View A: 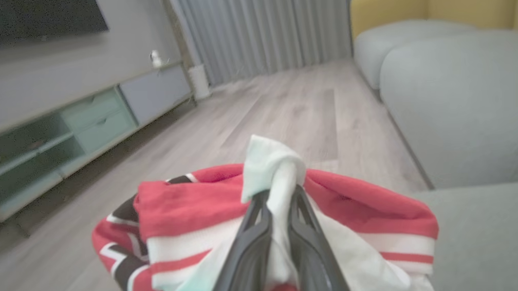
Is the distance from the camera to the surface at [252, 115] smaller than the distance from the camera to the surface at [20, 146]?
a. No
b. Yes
a
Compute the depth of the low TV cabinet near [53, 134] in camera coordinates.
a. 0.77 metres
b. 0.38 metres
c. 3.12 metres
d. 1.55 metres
d
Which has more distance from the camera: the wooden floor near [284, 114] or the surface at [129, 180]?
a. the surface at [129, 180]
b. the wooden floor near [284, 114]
b
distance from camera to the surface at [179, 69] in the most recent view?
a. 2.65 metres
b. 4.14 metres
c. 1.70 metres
a
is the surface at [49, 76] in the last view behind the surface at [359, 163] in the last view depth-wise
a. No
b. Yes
b
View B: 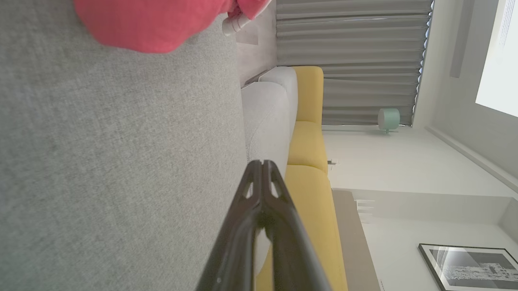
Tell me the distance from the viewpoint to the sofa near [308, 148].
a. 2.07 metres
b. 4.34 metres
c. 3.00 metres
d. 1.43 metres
a
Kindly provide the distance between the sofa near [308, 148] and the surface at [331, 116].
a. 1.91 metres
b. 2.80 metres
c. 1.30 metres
a
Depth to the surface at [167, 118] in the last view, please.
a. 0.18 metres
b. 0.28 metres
a
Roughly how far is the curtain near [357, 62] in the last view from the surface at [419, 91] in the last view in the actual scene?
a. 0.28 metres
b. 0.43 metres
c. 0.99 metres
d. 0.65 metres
c
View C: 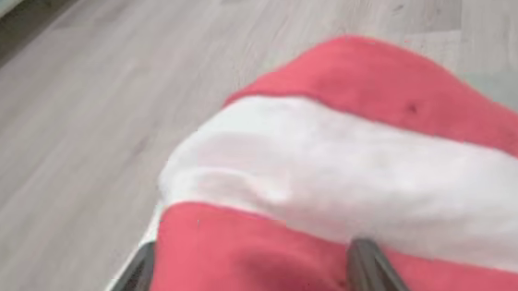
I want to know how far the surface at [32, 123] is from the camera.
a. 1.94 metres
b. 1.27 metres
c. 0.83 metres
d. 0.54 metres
b
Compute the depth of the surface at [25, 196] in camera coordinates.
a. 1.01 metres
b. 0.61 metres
a
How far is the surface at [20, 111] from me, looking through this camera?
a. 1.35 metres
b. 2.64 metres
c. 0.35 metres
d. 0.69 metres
a
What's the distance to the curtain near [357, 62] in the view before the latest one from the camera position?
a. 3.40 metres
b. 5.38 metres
a
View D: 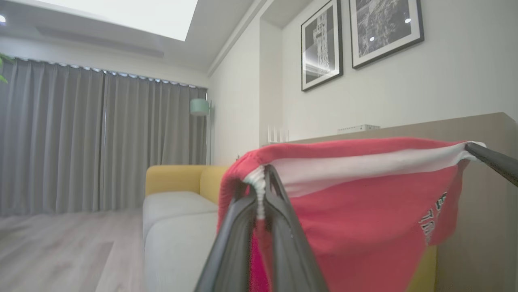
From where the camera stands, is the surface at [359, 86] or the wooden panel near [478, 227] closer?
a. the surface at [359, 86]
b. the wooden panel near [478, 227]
b
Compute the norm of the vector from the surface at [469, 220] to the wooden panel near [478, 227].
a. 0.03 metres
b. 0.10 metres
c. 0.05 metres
a
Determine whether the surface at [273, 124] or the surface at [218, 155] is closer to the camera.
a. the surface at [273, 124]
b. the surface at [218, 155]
a
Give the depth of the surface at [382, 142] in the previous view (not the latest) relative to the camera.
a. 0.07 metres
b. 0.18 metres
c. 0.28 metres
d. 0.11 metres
d
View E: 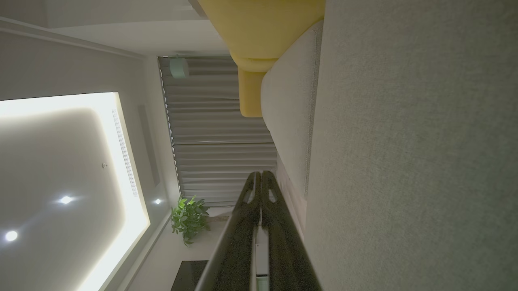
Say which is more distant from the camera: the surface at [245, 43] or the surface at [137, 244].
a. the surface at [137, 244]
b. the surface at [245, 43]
a
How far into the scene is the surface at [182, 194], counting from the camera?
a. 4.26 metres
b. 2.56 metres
a
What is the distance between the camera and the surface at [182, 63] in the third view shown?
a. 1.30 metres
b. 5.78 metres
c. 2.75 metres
a
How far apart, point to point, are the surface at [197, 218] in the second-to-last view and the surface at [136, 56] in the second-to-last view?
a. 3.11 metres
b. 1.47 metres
a
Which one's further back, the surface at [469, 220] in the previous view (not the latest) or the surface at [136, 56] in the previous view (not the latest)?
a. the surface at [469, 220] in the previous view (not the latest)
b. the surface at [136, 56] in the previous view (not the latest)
b
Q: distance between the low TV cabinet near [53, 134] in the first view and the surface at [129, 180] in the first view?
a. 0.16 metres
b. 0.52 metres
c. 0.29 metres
b
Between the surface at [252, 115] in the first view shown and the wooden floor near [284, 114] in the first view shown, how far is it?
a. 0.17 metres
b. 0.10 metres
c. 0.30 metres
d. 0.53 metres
c
